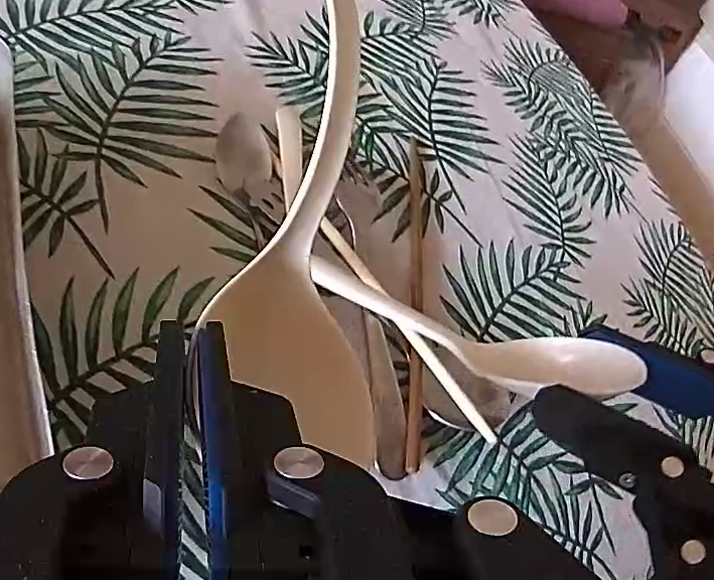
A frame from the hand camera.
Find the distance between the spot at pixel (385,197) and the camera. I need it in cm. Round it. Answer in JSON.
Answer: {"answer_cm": 34}
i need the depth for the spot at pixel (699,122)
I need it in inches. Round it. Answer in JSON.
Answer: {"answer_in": 65}
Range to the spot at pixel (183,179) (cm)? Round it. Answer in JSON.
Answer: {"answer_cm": 28}
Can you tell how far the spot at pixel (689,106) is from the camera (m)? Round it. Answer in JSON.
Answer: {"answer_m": 1.68}
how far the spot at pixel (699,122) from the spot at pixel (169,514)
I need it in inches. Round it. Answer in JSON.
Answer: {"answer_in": 78}
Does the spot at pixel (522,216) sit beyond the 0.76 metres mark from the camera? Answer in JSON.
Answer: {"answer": false}
